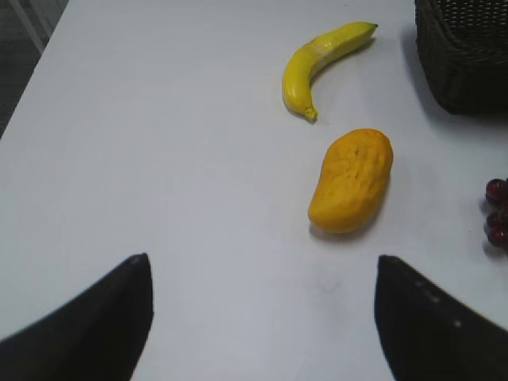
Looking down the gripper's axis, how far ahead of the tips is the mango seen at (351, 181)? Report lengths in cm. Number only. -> 19.9
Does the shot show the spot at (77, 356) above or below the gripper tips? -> below
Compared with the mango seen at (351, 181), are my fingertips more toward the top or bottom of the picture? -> bottom
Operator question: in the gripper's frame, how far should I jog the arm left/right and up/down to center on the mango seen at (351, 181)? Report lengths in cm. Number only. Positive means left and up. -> [-7.5, -4.1]
